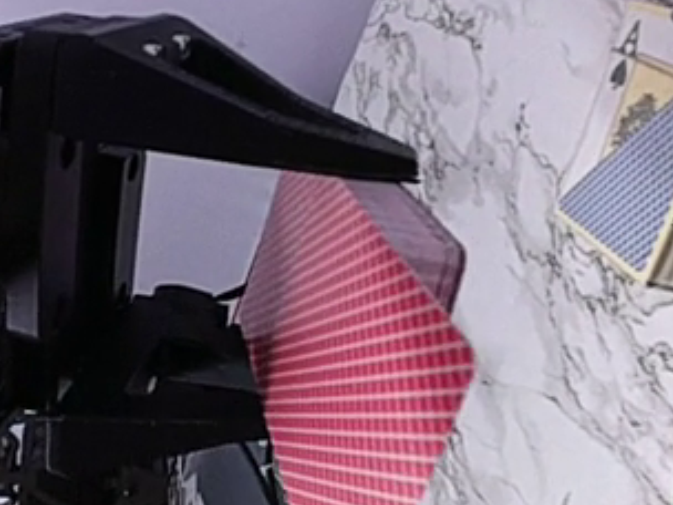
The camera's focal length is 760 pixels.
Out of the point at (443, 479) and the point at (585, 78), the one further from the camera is the point at (443, 479).
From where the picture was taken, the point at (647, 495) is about 25 centimetres away.
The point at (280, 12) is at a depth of 61 centimetres.
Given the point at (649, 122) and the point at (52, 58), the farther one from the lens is the point at (649, 122).
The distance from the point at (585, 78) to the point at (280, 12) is 36 centimetres.
